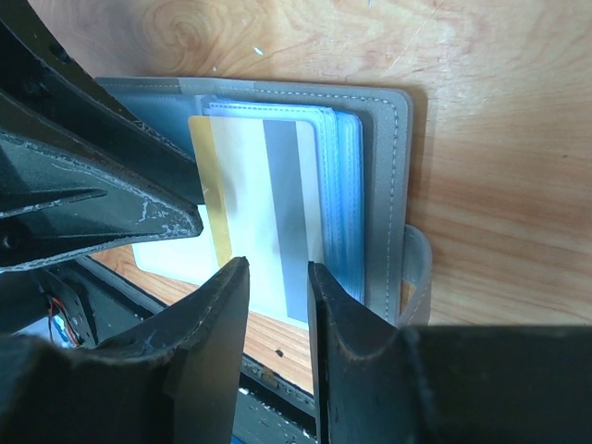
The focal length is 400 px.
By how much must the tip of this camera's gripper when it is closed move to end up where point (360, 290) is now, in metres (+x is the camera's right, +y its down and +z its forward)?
(0.029, 0.007, -0.011)

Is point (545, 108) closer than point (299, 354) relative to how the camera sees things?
Yes

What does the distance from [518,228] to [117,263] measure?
271 millimetres

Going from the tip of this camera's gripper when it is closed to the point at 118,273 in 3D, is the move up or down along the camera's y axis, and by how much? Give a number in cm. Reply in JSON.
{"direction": "down", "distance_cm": 2.2}

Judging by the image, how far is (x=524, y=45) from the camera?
3.55 inches

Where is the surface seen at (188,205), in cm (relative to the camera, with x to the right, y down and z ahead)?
(-4.0, -0.6, 14.7)

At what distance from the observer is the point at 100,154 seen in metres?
0.136

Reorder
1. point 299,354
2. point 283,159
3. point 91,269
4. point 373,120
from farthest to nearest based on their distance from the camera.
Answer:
point 91,269, point 299,354, point 283,159, point 373,120

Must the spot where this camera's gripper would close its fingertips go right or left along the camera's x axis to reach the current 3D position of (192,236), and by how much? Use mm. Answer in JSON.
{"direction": "left", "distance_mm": 32}

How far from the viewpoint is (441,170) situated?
0.374 feet

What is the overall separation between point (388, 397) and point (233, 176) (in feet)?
0.399

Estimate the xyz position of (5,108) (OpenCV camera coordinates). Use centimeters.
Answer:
(-9.2, -3.6, 12.3)

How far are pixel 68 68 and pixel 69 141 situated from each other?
0.122 ft

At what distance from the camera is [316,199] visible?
0.133 metres

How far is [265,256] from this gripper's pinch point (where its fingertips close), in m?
0.012

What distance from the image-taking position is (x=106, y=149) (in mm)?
157

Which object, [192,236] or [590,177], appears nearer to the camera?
[590,177]

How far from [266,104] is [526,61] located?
0.075m

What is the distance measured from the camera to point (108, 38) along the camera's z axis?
0.626 ft

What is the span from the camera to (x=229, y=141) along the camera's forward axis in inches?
5.68

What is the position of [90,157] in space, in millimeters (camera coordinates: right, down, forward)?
(-70, -22, 133)

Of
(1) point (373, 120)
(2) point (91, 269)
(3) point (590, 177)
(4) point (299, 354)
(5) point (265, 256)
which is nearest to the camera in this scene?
(3) point (590, 177)

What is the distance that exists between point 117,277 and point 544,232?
0.300m

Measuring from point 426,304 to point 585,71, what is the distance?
0.074 m

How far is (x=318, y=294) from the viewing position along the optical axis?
0.107m

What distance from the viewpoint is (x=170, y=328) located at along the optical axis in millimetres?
82
